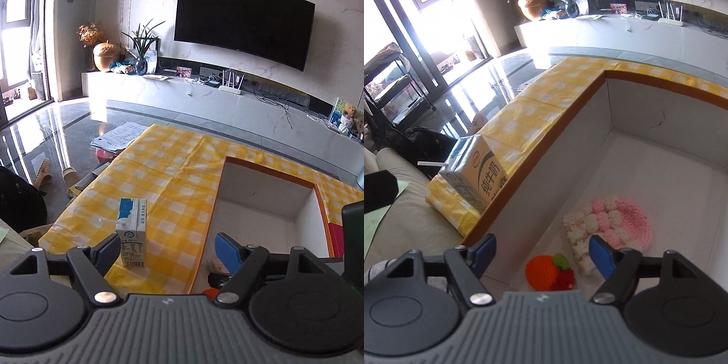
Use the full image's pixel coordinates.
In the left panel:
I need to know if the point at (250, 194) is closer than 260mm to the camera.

no

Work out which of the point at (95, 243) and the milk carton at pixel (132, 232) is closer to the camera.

The milk carton at pixel (132, 232) is closest.

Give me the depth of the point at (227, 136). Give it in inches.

65.0in.

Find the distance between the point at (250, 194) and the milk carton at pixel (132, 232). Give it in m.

Best guess: 0.283m.

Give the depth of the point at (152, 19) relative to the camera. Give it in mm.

The camera is 1608mm from the point at (152, 19).

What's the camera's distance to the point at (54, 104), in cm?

About 194.7cm.

